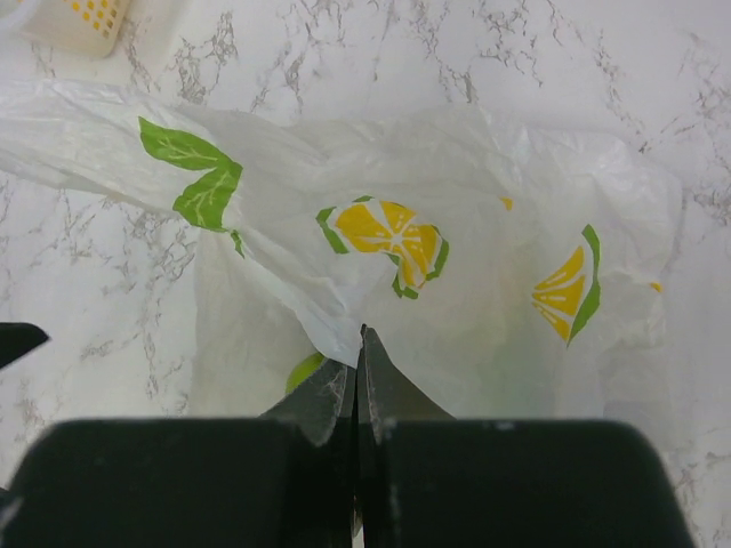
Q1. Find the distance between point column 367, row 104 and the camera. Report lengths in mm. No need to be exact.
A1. around 362mm

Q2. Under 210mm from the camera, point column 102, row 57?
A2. no

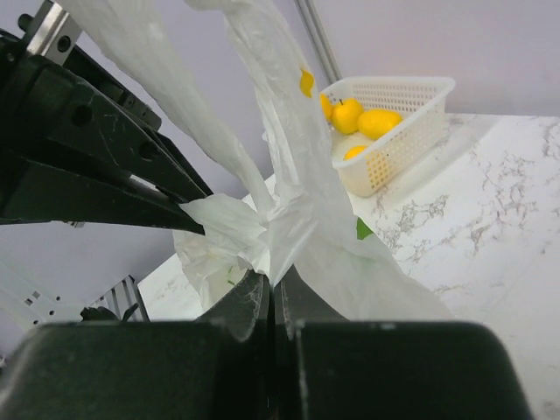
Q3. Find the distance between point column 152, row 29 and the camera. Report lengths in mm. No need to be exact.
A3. around 112mm

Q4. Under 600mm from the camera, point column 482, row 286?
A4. yes

